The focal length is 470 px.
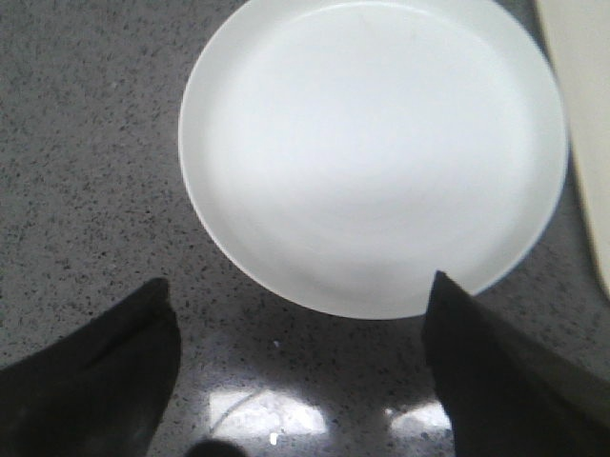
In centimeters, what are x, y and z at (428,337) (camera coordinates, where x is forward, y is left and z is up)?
(11.5, -3.0, -3.2)

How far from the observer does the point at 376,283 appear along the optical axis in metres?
0.222

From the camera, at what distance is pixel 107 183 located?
0.841ft

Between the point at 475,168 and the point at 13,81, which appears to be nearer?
the point at 475,168

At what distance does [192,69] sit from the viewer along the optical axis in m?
0.272

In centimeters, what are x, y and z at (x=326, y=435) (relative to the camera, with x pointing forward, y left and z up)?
(21.0, -0.9, -10.2)

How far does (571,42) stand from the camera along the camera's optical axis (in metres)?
0.248

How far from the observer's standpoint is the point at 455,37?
25.6 cm

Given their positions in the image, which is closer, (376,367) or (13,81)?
(376,367)

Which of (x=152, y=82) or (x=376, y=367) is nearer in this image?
(x=376, y=367)

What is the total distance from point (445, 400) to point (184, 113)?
7.38 inches

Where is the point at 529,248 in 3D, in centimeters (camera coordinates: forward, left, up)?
(20.7, -9.9, -1.8)

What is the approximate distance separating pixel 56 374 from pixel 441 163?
20.5 cm

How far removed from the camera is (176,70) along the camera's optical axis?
27.2 centimetres

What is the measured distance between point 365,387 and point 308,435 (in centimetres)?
3.3

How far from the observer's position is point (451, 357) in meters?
0.102

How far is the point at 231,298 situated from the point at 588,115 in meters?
0.201

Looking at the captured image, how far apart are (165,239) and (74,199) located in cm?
5.7

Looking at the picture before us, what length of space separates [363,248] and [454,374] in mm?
132

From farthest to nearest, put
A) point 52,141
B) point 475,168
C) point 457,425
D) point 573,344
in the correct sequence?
point 52,141 → point 475,168 → point 573,344 → point 457,425

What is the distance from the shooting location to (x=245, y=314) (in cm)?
22.9

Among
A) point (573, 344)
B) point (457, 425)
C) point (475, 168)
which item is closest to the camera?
point (457, 425)

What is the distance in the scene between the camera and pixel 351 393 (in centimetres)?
21.4
